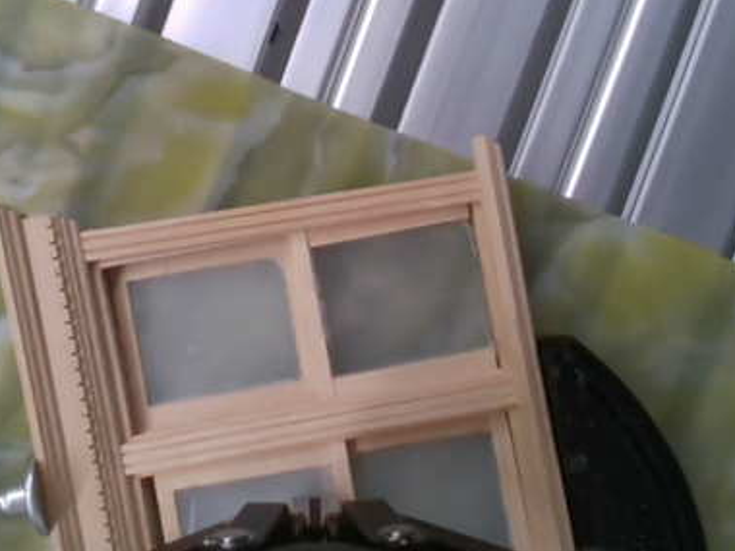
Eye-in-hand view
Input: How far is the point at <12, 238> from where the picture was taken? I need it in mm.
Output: 244 mm
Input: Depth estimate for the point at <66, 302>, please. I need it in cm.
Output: 24.6 cm
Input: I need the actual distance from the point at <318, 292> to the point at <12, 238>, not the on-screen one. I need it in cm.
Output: 8.9 cm
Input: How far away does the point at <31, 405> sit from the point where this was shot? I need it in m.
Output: 0.243 m
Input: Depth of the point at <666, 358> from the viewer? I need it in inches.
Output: 11.1 in
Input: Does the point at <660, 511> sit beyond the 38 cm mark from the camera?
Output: no
